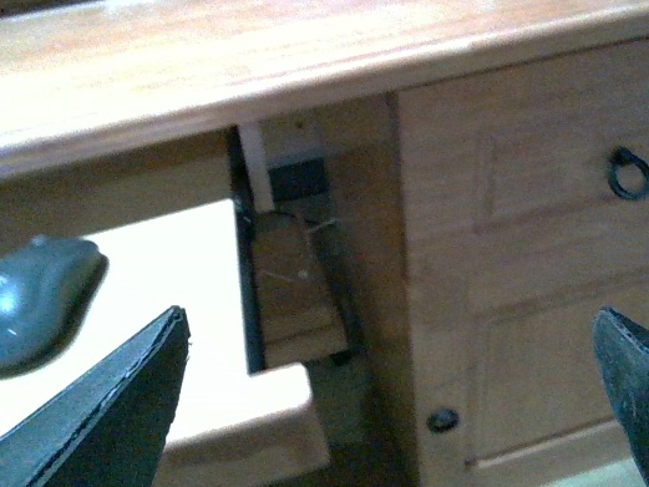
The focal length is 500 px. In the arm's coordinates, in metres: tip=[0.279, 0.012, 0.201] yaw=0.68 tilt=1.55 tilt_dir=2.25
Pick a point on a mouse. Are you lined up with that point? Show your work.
Mouse: at (28, 303)
Going straight down, the gripper lands at: (400, 426)
Error right in the image ≈ -0.176 m
Error up in the image ≈ 0.108 m
Image right, in the arm's axes = (cos(yaw), sin(yaw)) = (cos(0.68), sin(0.68)) = (0.778, 0.629)
Image up, in the arm's axes = (-sin(yaw), cos(yaw)) = (-0.629, 0.778)
Move = error right × image right + error up × image up = -0.176 × (0.778, 0.629) + 0.108 × (-0.629, 0.778) = (-0.205, -0.027) m
Goal = tip + move = (0.279, 0.012) + (-0.205, -0.027) = (0.074, -0.015) m
Distance to move = √((-0.205)² + (-0.027)²) = 0.207 m
Lined up (within 0.02 m)? 0.207 ≥ 0.02, so no
